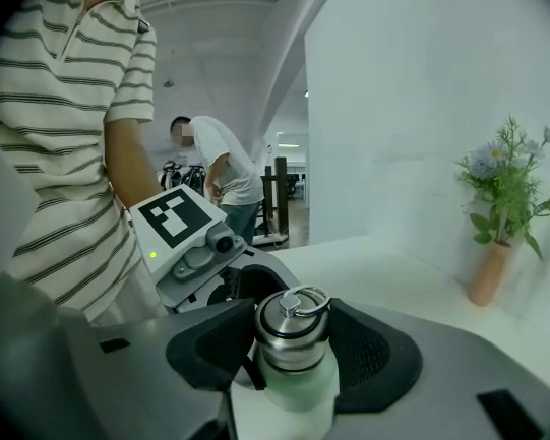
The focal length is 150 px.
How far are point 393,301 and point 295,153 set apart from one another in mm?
4987

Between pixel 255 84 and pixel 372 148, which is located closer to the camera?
pixel 372 148

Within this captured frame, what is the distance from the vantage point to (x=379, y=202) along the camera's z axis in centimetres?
45.1

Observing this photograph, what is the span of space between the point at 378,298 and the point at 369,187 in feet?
1.309

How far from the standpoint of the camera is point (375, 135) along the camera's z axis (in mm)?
418

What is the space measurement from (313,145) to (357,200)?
0.515 metres

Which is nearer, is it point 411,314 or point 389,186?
point 411,314

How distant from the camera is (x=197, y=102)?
106.68 inches

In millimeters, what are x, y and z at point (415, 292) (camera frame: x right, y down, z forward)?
(285, 148, 221)

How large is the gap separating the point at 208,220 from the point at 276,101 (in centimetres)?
249.8

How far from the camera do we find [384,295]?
0.240 metres

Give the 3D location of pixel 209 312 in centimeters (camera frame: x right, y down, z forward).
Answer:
(-3.5, 4.7, 7.0)

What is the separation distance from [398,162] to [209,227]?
1.651ft

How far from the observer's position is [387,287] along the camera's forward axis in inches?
10.14

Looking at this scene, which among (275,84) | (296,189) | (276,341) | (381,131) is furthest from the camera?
(296,189)

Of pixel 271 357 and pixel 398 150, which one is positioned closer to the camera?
pixel 271 357

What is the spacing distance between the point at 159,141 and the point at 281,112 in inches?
123.14

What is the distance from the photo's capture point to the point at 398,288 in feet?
0.808

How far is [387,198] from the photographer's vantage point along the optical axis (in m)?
0.414

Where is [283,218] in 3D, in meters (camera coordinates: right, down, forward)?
(0.129, -0.016, 2.436)

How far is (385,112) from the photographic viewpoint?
0.354 metres

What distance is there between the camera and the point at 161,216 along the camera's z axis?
0.406ft

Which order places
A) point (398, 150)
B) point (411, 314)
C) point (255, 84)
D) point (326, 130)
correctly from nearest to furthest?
point (411, 314)
point (398, 150)
point (326, 130)
point (255, 84)
